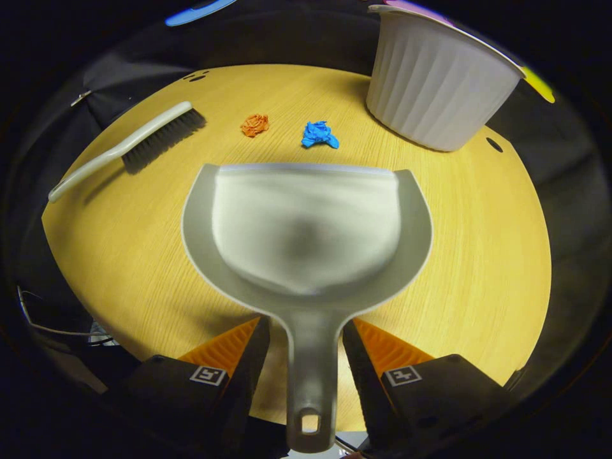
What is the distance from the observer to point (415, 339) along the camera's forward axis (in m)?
0.14

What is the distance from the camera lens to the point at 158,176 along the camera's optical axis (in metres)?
0.21

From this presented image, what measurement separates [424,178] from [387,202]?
8.4 cm

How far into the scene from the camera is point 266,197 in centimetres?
19.1

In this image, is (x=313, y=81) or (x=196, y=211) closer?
(x=196, y=211)

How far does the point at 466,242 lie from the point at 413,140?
0.571ft

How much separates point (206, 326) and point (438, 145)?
370 mm

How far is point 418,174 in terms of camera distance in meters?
0.22

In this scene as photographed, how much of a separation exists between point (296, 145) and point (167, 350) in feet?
0.99

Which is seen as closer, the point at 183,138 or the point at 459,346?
the point at 459,346

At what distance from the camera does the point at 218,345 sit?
3.87 inches

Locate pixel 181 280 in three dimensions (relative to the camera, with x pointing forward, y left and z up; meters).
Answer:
(0.164, 0.120, -0.055)

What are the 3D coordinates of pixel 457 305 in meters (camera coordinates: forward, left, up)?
(0.156, -0.159, -0.089)

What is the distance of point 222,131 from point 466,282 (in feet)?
1.26

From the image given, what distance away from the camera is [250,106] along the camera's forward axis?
0.912 feet

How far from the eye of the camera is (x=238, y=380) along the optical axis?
0.219ft

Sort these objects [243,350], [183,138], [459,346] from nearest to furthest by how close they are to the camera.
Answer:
[243,350]
[459,346]
[183,138]

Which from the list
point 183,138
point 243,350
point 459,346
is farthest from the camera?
point 183,138

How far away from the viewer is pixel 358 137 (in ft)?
0.80

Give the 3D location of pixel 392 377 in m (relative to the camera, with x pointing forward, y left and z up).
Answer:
(0.062, -0.039, -0.075)

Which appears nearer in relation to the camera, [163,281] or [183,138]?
[163,281]

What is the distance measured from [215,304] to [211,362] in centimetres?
8.3

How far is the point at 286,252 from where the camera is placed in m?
0.17
